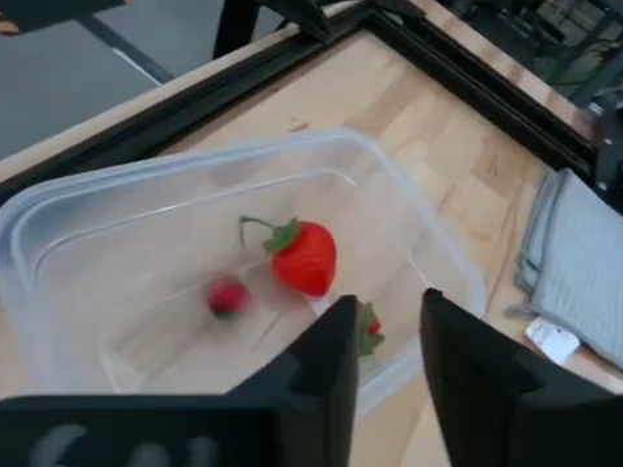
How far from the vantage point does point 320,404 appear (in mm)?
55

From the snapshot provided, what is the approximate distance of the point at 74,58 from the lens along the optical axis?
1.403m

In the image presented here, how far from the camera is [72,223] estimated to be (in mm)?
149

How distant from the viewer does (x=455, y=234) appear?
0.328m

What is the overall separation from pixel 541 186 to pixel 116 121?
375 millimetres

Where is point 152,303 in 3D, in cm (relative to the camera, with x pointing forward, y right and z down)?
(22.5, -8.1, 3.6)

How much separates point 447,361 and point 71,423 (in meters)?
0.064

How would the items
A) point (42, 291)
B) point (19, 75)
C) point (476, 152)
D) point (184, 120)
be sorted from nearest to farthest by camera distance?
point (42, 291) → point (184, 120) → point (476, 152) → point (19, 75)

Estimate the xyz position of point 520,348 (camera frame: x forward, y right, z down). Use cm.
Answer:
(7.0, 3.6, 2.0)

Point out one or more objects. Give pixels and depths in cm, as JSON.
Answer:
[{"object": "strawberry", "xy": [304, 257], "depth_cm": 23.8}]

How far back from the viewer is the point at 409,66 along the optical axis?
1.471 ft

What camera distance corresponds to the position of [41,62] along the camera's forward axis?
53.28 inches

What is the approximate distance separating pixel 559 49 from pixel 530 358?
9.588 feet

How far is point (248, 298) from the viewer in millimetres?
242

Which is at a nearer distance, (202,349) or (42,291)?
(42,291)

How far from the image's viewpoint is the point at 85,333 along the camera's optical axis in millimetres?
207

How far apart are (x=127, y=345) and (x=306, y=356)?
6.55 inches

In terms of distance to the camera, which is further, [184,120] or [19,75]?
[19,75]
